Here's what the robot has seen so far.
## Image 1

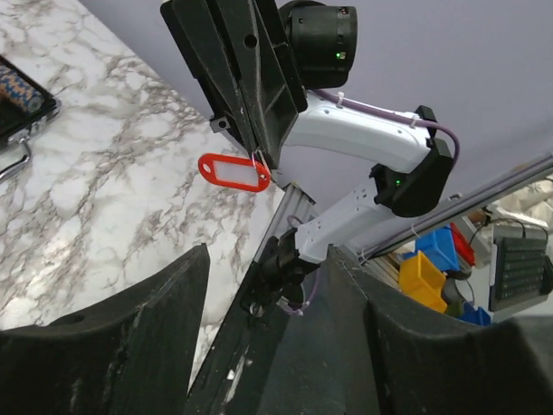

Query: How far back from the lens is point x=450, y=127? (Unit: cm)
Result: approx. 74.8cm
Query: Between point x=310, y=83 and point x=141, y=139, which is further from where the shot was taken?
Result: point x=141, y=139
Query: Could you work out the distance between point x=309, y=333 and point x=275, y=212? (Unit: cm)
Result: approx. 29.4cm
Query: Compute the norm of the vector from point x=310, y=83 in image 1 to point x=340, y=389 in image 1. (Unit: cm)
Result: approx. 64.7cm
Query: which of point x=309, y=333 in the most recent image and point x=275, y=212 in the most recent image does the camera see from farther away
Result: point x=275, y=212 in the most recent image
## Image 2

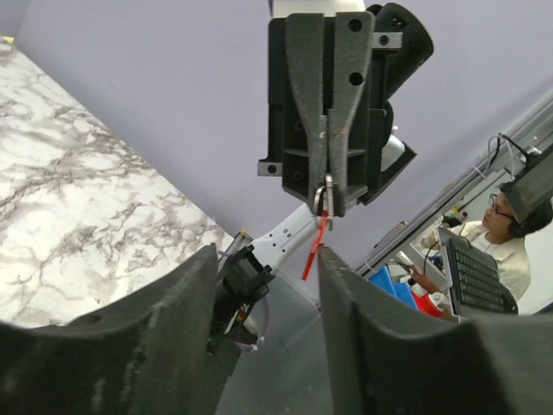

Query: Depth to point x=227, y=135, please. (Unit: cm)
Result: approx. 87.6cm
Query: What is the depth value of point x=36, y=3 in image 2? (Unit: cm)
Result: approx. 85.9cm
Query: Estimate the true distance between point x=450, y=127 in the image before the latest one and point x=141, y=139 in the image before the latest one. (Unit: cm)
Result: approx. 64.4cm
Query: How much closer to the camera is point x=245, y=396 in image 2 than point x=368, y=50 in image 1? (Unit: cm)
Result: 12.7cm
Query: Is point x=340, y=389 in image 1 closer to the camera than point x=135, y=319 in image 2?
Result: no
